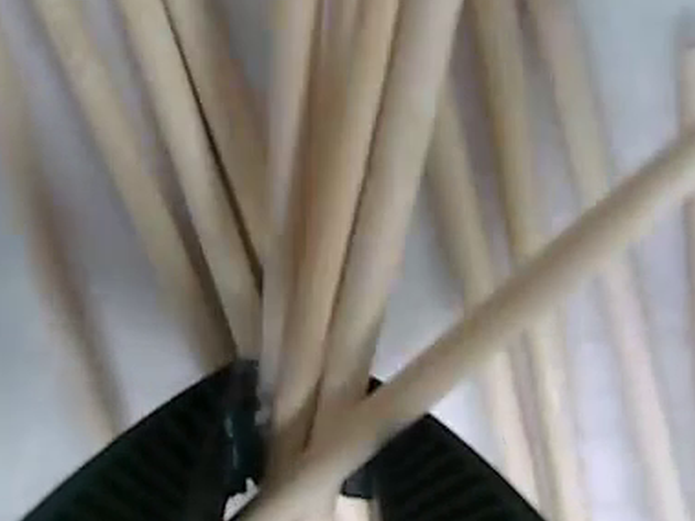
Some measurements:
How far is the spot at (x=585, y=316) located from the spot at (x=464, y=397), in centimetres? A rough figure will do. approx. 2 centimetres
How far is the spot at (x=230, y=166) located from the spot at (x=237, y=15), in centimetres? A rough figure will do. approx. 2 centimetres
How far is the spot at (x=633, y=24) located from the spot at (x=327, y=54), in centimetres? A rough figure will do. approx. 4 centimetres
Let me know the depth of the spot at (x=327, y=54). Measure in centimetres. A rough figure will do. approx. 11 centimetres
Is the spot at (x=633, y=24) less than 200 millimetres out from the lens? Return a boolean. true
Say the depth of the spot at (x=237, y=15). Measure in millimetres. approx. 113 millimetres
